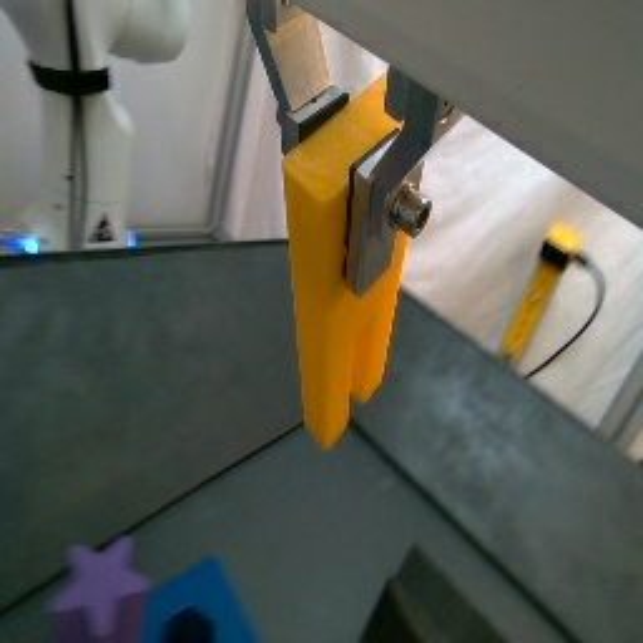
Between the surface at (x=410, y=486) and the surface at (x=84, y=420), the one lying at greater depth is the surface at (x=410, y=486).
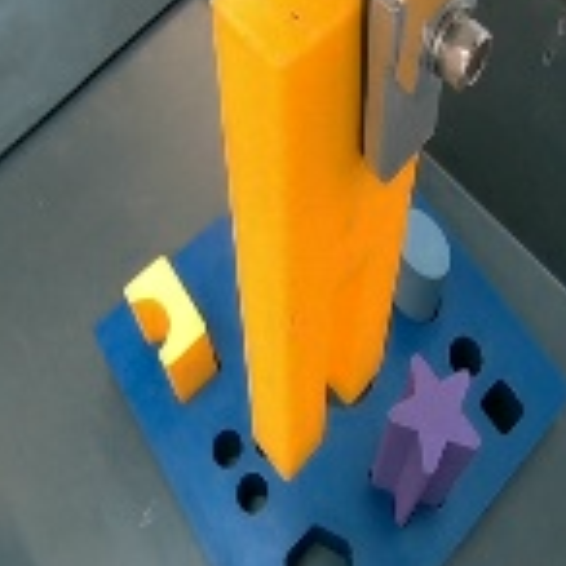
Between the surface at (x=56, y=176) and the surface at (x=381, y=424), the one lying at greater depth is the surface at (x=56, y=176).
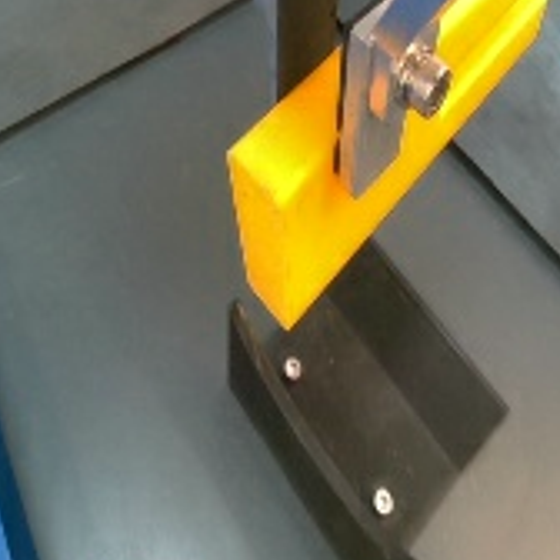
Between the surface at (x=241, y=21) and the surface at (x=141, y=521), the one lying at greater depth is the surface at (x=241, y=21).
